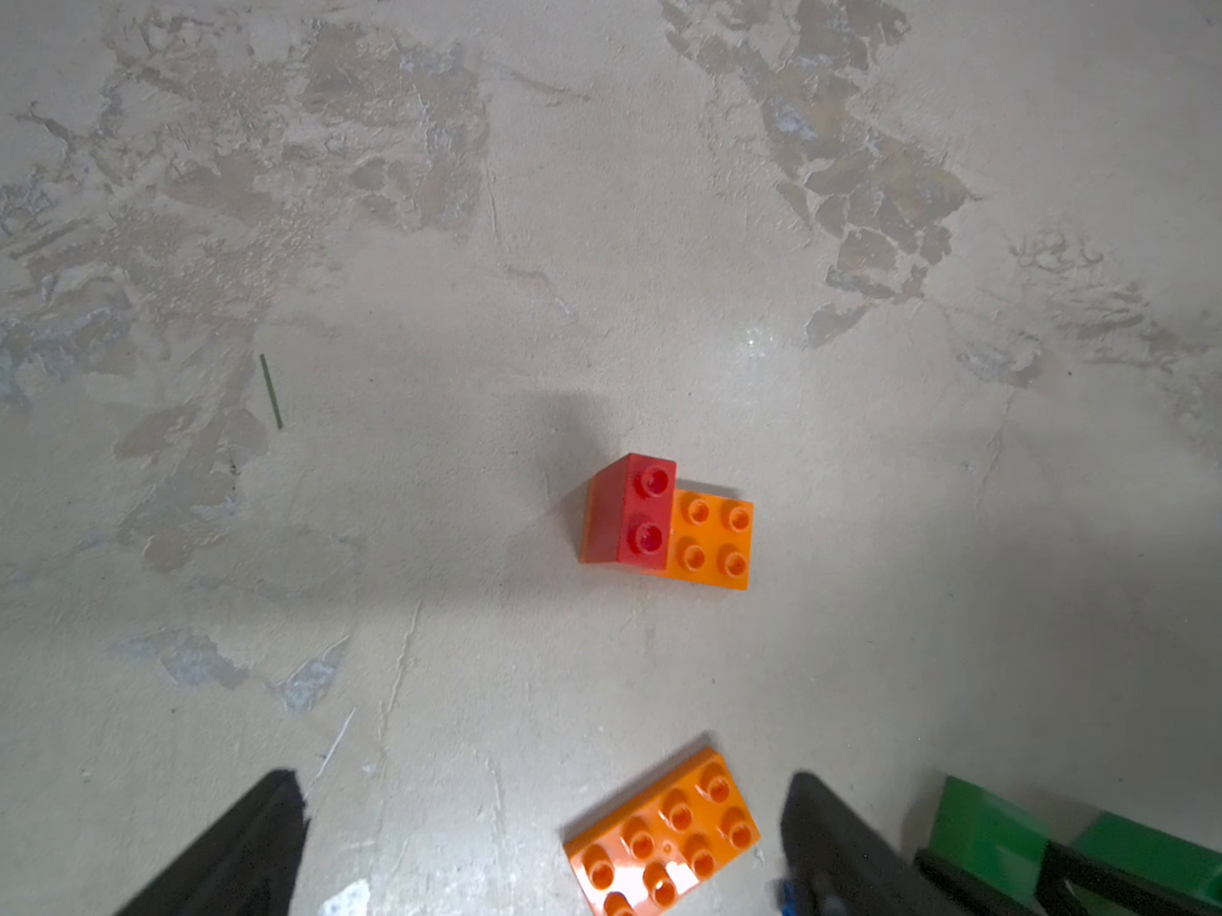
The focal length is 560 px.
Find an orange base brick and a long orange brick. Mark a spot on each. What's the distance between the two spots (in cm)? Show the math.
Orange base brick: at (717, 538), depth ~ 20.6 cm
Long orange brick: at (665, 845), depth ~ 19.1 cm
Offset in the image plane ~ 9.9 cm
Depth offset = 20.6 - 19.1 = 1.5 cm
Total distance = sqrt(offset in the image plane**2 + depth offset**2) = sqrt(9.9**2 + 1.5**2) = 10.0 cm
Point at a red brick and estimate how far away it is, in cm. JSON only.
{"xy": [641, 511], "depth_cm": 17.4}
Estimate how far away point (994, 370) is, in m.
0.253
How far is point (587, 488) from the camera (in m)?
0.214
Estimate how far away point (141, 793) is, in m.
0.178
